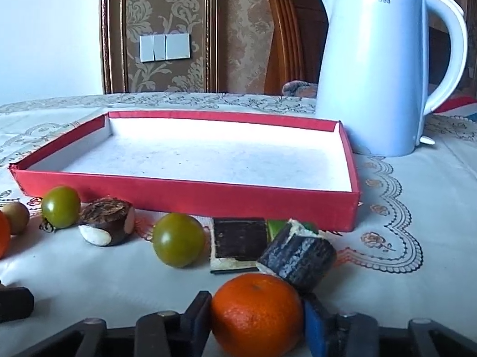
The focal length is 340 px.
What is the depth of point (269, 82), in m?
1.278
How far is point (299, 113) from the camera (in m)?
0.566
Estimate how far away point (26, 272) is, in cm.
19.5
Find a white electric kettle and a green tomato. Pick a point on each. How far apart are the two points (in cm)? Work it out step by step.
White electric kettle: pixel (374, 73), depth ~ 36.9 cm
Green tomato: pixel (179, 239), depth ~ 20.1 cm
Gap in the image plane ~ 26.7 cm
Depth gap = 36.9 - 20.1 = 16.8 cm
Distance = sqrt(gap in the image plane**2 + depth gap**2) = sqrt(26.7**2 + 16.8**2) = 31.5 cm
